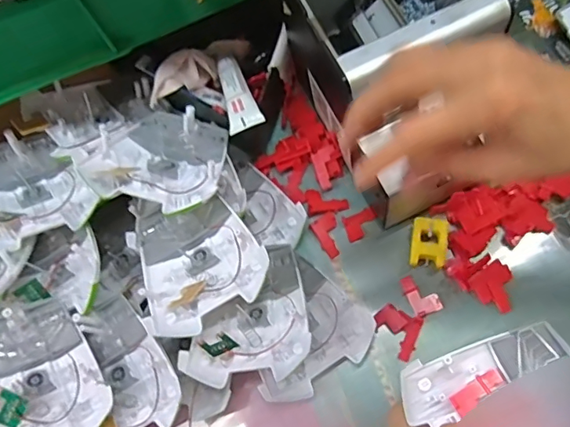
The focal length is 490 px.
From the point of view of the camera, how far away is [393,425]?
0.309m

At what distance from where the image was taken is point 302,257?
0.422m

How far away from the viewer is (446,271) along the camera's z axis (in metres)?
0.400

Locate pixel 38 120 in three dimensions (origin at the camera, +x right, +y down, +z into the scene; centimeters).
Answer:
(-21.4, -8.0, 46.3)

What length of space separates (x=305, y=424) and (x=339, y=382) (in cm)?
4.3

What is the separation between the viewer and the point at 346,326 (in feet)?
1.263

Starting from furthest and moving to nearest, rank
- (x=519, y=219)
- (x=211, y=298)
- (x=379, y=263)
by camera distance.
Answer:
(x=379, y=263)
(x=519, y=219)
(x=211, y=298)

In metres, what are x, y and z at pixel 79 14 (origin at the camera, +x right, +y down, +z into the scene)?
(-0.137, -0.134, 0.359)

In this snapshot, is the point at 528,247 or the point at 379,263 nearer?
the point at 528,247

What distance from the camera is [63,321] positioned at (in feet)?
1.272

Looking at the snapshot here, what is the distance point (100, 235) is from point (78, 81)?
0.471 feet

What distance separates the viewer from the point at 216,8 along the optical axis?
0.465 meters

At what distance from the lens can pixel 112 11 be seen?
1.273 ft

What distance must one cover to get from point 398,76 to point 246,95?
0.220 metres

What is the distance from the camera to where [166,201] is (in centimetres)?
37.2

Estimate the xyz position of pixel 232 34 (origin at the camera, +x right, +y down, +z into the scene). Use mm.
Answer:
(-47, -167, 480)

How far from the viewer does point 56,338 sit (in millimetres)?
385

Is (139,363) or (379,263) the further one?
(379,263)

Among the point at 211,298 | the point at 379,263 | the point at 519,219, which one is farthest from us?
the point at 379,263

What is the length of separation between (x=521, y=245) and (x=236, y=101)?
273 millimetres

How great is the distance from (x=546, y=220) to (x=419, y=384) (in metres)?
0.195

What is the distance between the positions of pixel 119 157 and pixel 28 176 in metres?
0.098
